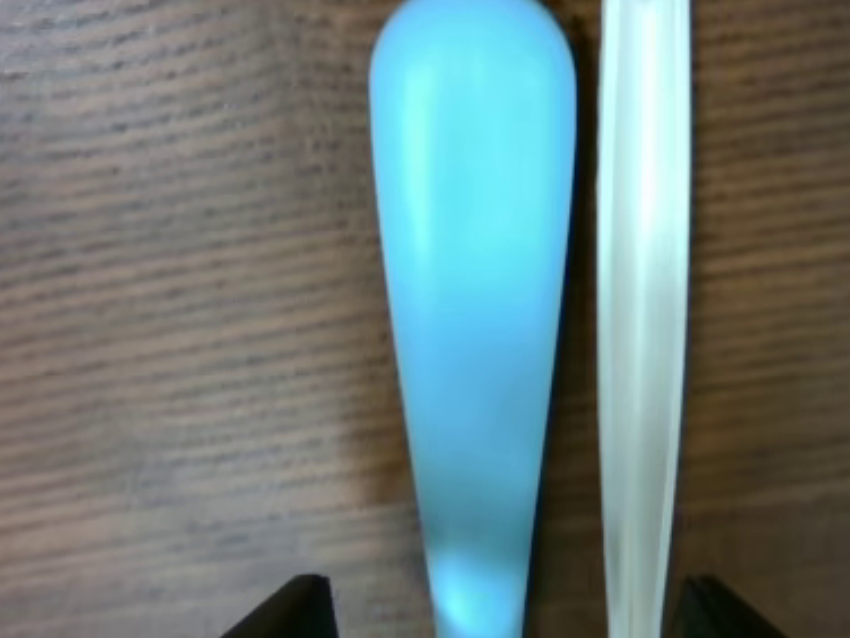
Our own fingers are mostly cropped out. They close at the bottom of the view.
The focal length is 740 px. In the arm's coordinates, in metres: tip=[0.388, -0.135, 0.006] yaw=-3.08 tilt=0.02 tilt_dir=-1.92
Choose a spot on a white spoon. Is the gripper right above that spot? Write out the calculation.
White spoon: pixel (643, 164)
Where the gripper would land: (503, 563)
Error right in the image ~ 0.016 m
Error up in the image ~ 0.054 m
Image right, in the arm's axes = (cos(yaw), sin(yaw)) = (cos(-3.08), sin(-3.08)) = (-0.998, -0.062)
Image up, in the arm's axes = (-sin(yaw), cos(yaw)) = (0.062, -0.998)
Move = error right * image right + error up * image up = 0.016 * (-0.998, -0.062) + 0.054 * (0.062, -0.998) = (-0.013, -0.055) m
New position = tip + move = (0.388, -0.135) + (-0.013, -0.055) = (0.375, -0.190) m
Length of the move = sqrt((-0.013)**2 + (-0.055)**2) = 0.057 m
Lined up (within 0.02 m)? 0.057 >= 0.02, so no
